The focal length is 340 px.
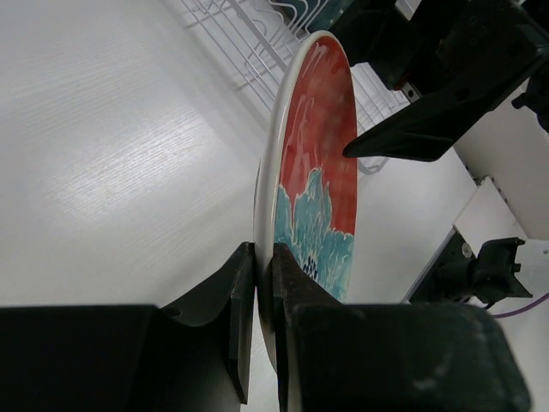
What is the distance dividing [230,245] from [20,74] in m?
0.300

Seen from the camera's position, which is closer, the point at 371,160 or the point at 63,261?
the point at 63,261

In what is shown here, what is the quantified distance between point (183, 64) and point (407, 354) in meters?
0.497

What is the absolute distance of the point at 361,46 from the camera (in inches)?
10.89

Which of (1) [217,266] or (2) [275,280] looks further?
(1) [217,266]

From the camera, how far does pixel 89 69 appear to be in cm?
39.6

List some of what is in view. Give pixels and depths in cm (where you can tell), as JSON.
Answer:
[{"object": "white wire dish rack", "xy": [232, 34]}, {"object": "round red-teal-white marbled plate", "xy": [317, 154], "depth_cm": 21.1}]

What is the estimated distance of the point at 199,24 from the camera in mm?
483

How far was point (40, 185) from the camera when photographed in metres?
0.347

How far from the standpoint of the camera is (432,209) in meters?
0.646

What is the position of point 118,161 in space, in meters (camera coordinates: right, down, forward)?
(-0.184, -0.057, 0.389)

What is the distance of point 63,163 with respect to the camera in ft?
1.187

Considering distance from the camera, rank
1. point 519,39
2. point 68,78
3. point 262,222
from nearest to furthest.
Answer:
1. point 262,222
2. point 519,39
3. point 68,78

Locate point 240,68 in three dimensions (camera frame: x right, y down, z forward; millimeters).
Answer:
(-55, -214, 502)

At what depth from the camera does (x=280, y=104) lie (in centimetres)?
13.3

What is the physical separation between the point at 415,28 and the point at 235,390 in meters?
0.275

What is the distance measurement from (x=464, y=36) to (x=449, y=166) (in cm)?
53.9

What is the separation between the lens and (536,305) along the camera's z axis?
734mm
